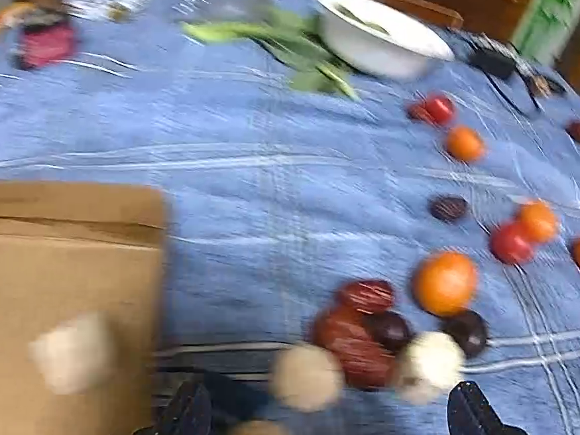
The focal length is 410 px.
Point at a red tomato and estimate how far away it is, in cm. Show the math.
Position in the image: (510, 243)
Opposite edges: (500, 225), (520, 265)
Size in the image = √((520 - 500)² + (265 - 225)²) = 45 px
True size ≈ 3.0 cm
Distance = focal length × true size / size in the image = 410 × 3.0 / 45 = 27.3 cm
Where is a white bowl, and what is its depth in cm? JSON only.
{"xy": [403, 52], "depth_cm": 33.7}
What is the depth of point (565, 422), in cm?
20.4
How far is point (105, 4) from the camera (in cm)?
36.9
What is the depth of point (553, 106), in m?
0.504
